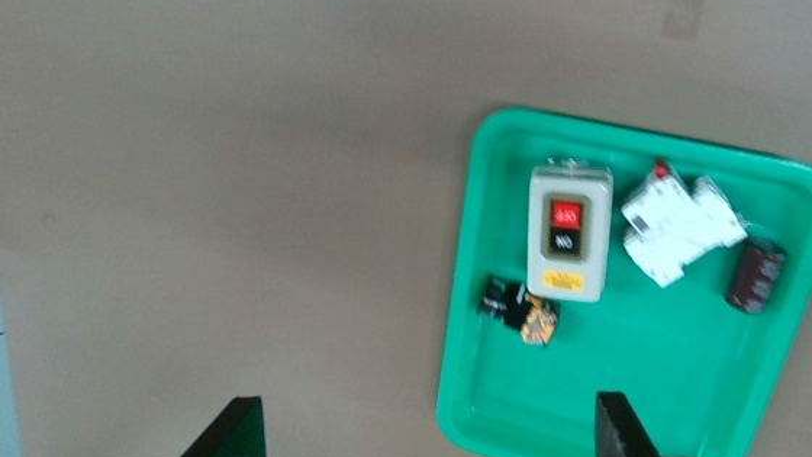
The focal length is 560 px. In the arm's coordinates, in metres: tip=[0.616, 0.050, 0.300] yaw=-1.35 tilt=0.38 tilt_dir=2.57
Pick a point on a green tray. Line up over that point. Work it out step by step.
Green tray: at (698, 363)
Going straight down, the gripper lands at: (560, 141)
Gap right in the image: about 0.123 m
Gap up in the image: about -0.186 m
Image right, in the arm's axes = (cos(yaw), sin(yaw)) = (cos(-1.35), sin(-1.35)) = (0.219, -0.976)
Image up, in the arm's axes = (-sin(yaw), cos(yaw)) = (0.976, 0.219)
Move = gap right * image right + gap up * image up = 0.123 * (0.219, -0.976) + (-0.186) * (0.976, 0.219) = (-0.155, -0.161) m
Target = tip + move = (0.616, 0.050) + (-0.155, -0.161) = (0.461, -0.111) m
Length of the move = sqrt((-0.155)^2 + (-0.161)^2) = 0.223 m
Already lined up (within 0.02 m)? 0.223 >= 0.02, so no
